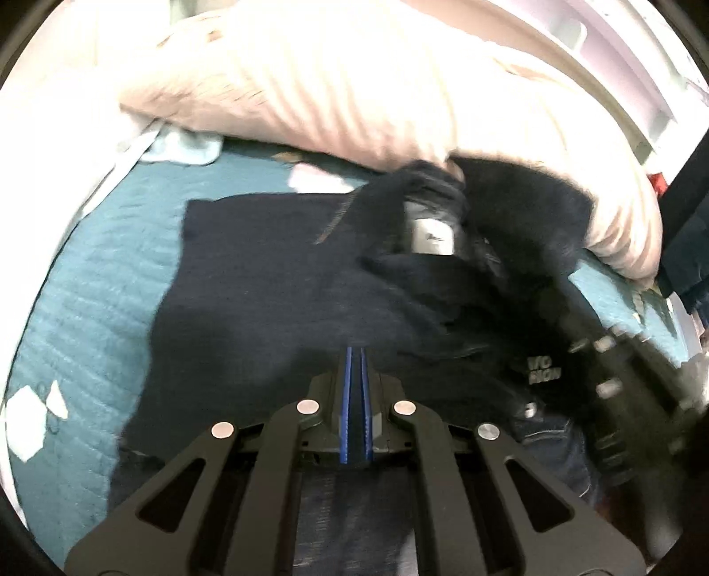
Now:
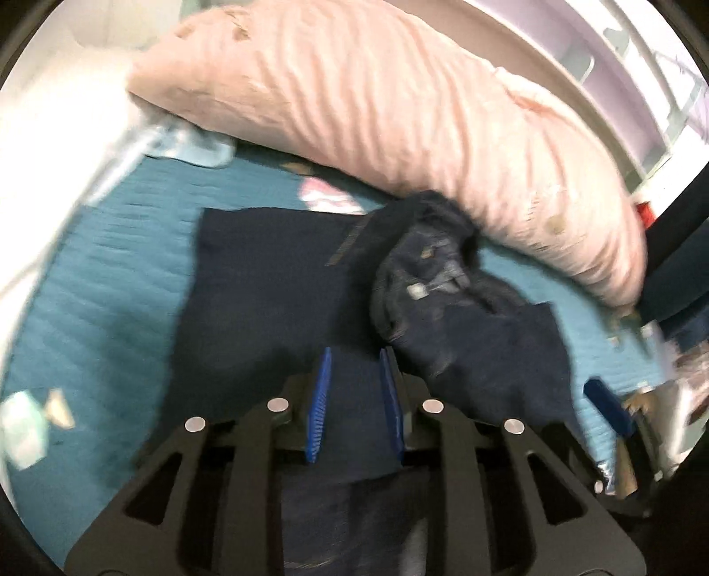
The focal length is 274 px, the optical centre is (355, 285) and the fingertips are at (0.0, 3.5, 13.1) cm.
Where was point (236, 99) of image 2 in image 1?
[216, 96]
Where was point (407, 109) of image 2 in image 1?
[387, 84]
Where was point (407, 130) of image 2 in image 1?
[389, 104]
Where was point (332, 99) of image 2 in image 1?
[307, 82]
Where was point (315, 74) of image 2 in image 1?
[288, 61]
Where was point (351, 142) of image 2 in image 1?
[333, 123]
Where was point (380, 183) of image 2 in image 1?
[369, 161]
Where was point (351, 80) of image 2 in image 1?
[325, 63]
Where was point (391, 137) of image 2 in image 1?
[372, 113]
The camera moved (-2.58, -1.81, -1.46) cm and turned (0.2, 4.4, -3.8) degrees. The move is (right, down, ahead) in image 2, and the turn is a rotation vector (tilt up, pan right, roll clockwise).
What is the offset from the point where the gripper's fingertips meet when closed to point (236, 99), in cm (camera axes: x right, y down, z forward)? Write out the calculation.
In image 1: (216, 96)
Lens distortion: too large to triangulate
Depth by eye: about 21.1 cm
Right of the camera: about -12.1 cm
Down from the camera: about -19.0 cm
From the fingertips = (right, down, depth) - fingertips = (-12.1, -19.0, 21.1) - (0.0, 3.5, 13.1) = (-12.1, -22.5, 8.0) cm
If I closed now, would that point be between the fingertips? no
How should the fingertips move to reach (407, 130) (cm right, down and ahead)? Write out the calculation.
In image 1: (389, 104)
Lens distortion: noticeable, but triangulation still works here
Corrected for the turn = (389, 104) rotated by (-0.2, -4.4, 3.8) degrees = (379, 109)
Disparity in x = 379 - 407 = -28 px
Pixels from centre = 379 - 355 = 24 px
Depth = (focal length * move right - pixels from centre * move ahead) / disparity = (274 * (-2.58) - 24 * (-1.46)) / (-28) = (-706.92 - (-35.04)) / (-28) = -671.88 / (-28) = 24.0 cm
Right of the camera: about 5.3 cm
Down from the camera: about -15.7 cm
From the fingertips = (right, down, depth) - fingertips = (5.3, -15.7, 24.0) - (0.0, 3.5, 13.1) = (5.3, -19.2, 10.9) cm
If I closed now, would that point be between the fingertips? no
